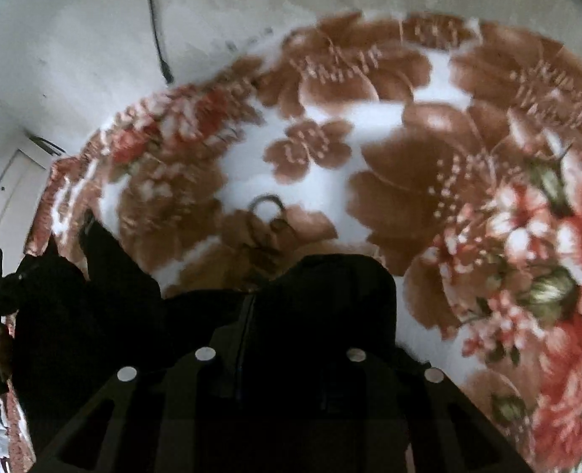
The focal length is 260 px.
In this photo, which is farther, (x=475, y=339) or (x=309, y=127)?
(x=309, y=127)

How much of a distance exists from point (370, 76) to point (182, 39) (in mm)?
296

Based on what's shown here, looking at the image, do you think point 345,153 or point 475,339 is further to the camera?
point 345,153

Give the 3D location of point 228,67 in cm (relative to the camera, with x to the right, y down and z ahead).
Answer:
(-8.9, -25.0, 31.4)

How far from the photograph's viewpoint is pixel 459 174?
17.0cm

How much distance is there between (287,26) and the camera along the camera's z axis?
260 millimetres

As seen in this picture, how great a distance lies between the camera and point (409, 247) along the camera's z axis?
0.180 metres

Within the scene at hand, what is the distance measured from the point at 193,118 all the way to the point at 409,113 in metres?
0.286

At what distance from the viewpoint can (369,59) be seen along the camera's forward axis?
0.218m

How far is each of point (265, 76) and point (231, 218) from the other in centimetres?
19.2

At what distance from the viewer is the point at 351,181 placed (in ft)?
0.680

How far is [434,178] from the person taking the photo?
0.179 metres

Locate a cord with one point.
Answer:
(267, 211)

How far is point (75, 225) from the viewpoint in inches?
15.46

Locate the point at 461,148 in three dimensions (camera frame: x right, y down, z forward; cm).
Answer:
(14.2, -7.4, 17.2)

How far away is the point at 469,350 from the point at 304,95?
0.929ft

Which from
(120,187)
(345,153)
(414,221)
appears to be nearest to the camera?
(414,221)

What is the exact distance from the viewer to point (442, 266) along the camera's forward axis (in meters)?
0.167

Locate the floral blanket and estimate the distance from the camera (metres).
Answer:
[429,160], 0.183 metres
